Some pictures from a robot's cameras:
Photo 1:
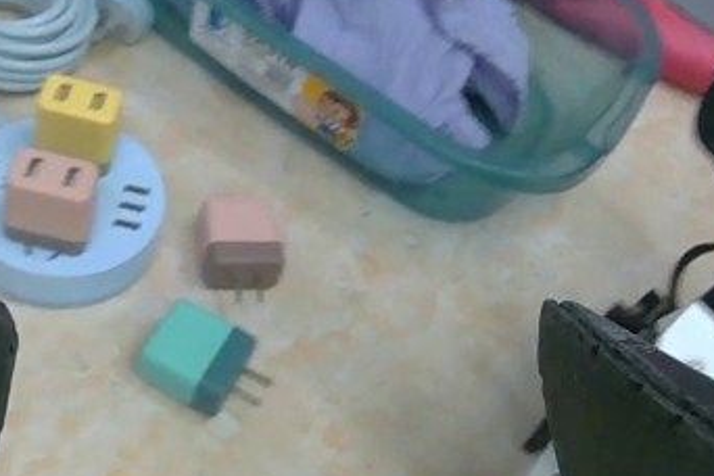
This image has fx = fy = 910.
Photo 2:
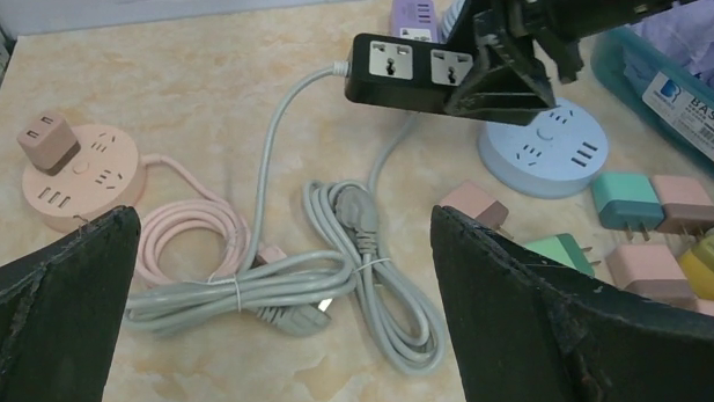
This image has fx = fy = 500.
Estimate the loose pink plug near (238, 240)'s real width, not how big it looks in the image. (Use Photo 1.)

Somewhere near 1.8 in.

